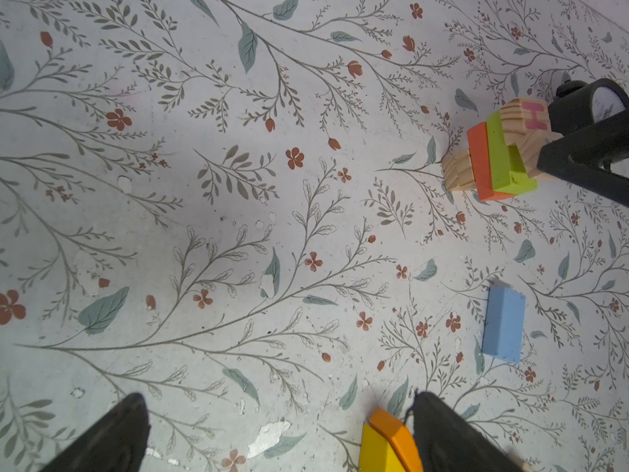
> Scanning the photo from top to bottom, which of the wedges at column 384, row 460 or the green brick at column 507, row 160 would you reach first? Format: JSON
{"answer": "the green brick"}
> Along the image's horizontal, which way should someone push the wedges at column 384, row 460 to move it toward the green brick at column 507, row 160, right or left? Format: JSON
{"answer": "right"}
> If the items were numbered upward starting from the bottom of the picture, which of the wedges at column 384, row 460 or the green brick at column 507, row 160 gets the larger number? Format: JSON
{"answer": "the green brick"}
> Which horizontal direction in the camera image points from the green brick at column 507, row 160 toward the wedges at column 384, row 460: right or left? Format: JSON
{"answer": "left"}
